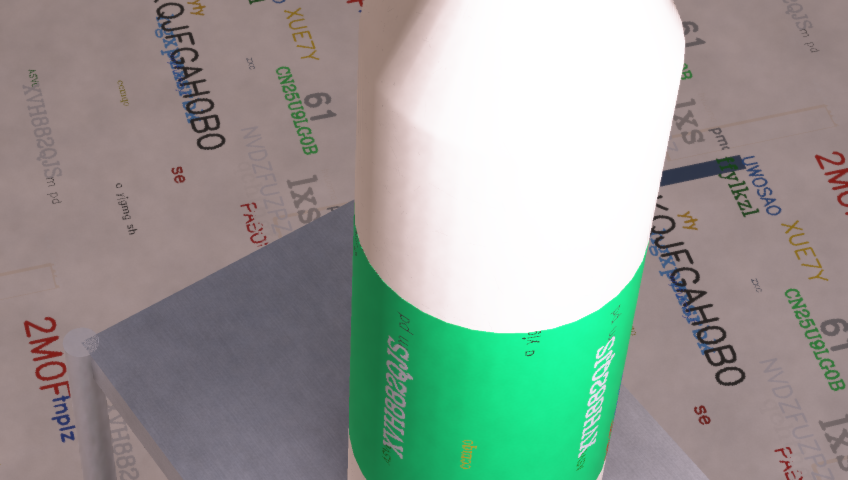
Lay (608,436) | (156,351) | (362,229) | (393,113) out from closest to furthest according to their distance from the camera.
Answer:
(393,113) < (362,229) < (608,436) < (156,351)

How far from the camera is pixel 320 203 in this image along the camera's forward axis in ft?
5.106

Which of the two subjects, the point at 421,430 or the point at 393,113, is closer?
the point at 393,113

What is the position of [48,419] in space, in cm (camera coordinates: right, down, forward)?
(-24.3, 11.6, 143.7)

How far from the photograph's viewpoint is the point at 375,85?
58.4cm

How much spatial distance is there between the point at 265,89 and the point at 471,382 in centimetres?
98.8

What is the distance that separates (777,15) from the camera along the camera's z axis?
1.687 metres

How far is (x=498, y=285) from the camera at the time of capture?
614 mm

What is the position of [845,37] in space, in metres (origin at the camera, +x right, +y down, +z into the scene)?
(0.318, -0.153, 1.675)

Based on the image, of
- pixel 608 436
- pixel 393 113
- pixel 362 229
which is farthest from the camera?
pixel 608 436

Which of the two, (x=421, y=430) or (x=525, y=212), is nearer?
(x=525, y=212)

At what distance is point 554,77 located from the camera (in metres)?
0.562

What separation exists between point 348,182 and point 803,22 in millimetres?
381

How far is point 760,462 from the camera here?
1.439 metres

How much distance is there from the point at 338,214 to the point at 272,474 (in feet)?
0.392

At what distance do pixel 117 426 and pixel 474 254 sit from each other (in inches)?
34.08

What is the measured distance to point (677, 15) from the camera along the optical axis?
0.599m

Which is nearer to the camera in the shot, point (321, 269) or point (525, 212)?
point (525, 212)

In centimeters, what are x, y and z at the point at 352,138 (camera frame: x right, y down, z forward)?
(-5.1, -7.3, 159.4)

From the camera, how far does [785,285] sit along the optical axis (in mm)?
1528

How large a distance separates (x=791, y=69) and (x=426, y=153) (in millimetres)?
1111

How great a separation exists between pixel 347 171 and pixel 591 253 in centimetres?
97.0

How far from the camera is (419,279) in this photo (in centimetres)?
62.5
